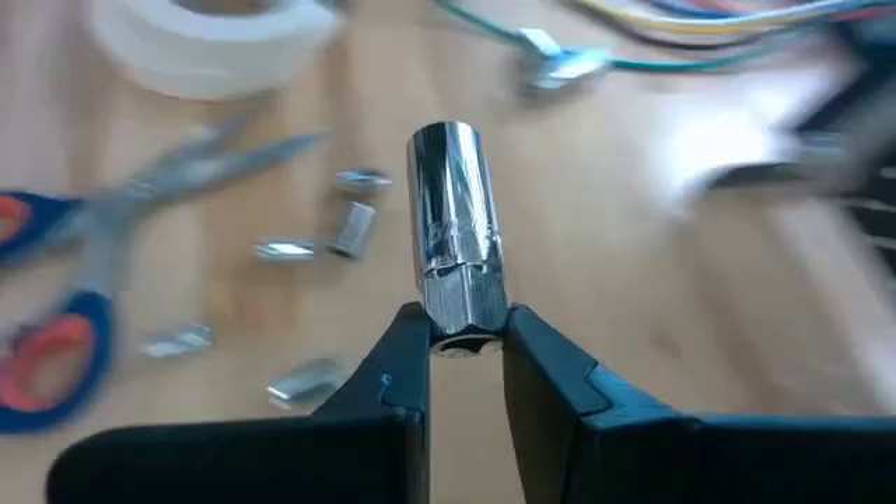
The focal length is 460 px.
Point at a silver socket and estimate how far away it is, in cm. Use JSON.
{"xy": [451, 231], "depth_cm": 10.6}
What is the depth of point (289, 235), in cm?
22.2
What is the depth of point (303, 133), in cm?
25.1
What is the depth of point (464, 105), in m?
0.28
